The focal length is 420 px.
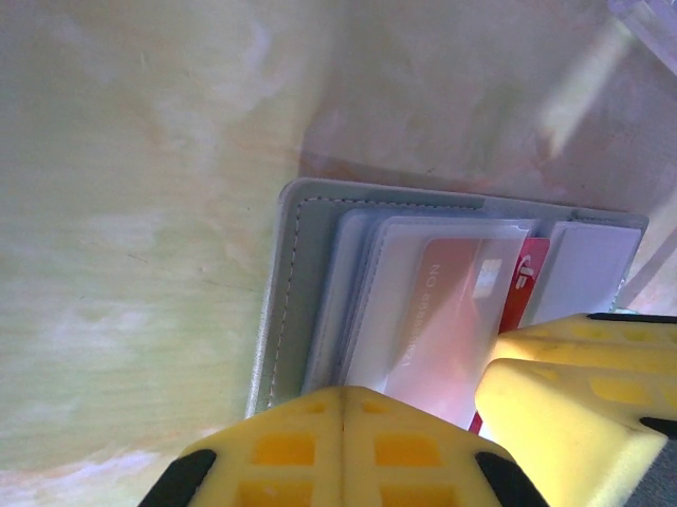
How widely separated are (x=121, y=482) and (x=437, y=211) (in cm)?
8.7

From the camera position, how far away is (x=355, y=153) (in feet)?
0.278

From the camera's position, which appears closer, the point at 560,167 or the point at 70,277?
the point at 70,277

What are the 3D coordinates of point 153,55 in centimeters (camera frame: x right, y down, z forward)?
(-2.7, -2.9, 6.0)

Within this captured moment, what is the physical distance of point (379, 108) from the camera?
8.4cm

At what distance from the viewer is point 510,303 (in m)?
0.118

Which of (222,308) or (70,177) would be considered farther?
(222,308)

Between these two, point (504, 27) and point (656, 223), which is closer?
point (504, 27)

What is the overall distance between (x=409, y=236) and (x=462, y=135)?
3.2cm

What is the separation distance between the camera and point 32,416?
0.227 ft

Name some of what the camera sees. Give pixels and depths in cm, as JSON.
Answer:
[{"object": "card holder", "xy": [277, 317], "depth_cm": 8.2}]

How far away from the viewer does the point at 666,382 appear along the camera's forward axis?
9.1 centimetres

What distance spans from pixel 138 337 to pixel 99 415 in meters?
0.017

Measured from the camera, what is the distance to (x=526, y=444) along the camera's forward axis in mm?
95

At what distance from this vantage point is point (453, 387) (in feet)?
0.384

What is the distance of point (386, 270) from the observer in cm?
8.6

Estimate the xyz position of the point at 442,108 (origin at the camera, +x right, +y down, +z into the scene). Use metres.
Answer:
(0.023, -0.032, 0.092)

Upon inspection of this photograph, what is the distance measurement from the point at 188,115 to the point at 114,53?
1.3cm
